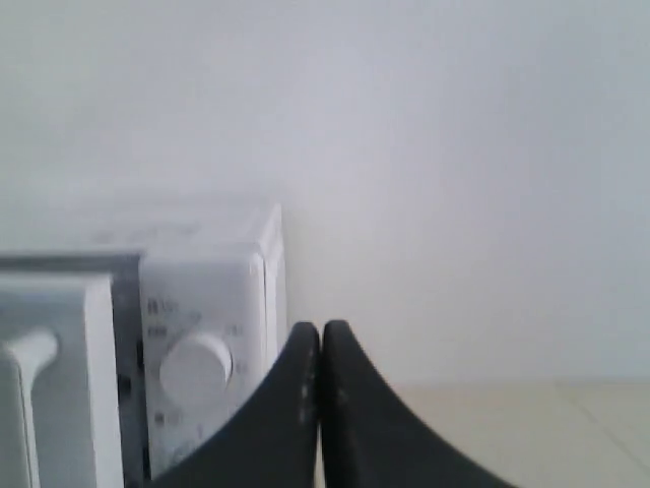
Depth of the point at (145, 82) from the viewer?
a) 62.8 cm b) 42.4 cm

a

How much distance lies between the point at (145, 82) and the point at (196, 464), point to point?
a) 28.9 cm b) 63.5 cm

b

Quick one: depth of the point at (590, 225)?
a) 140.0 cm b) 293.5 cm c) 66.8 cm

c

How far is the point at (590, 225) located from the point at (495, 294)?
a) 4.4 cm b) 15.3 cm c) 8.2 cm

b

